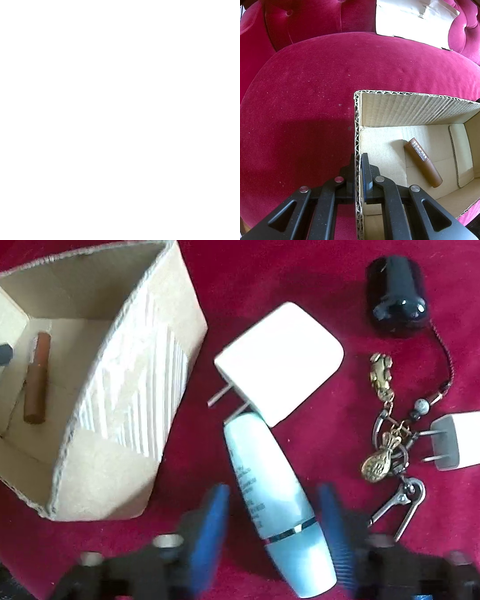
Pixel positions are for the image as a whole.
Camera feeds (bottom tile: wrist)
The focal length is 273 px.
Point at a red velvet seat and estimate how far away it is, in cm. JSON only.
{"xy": [324, 242], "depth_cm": 17.1}
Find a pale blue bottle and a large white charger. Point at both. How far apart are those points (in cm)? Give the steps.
Pale blue bottle: at (261, 460), depth ≈ 11.5 cm
Large white charger: at (279, 363), depth ≈ 12.4 cm
Offset in the image plane ≈ 4.4 cm
Depth offset = 12.4 − 11.5 = 0.9 cm
Distance = √(offset in the image plane² + depth offset²) = √(4.4² + 0.9²) = 4.5 cm
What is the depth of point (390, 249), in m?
0.169
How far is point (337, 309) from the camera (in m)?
0.155
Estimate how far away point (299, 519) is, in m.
0.106
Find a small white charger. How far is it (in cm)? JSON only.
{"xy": [465, 438], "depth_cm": 10.9}
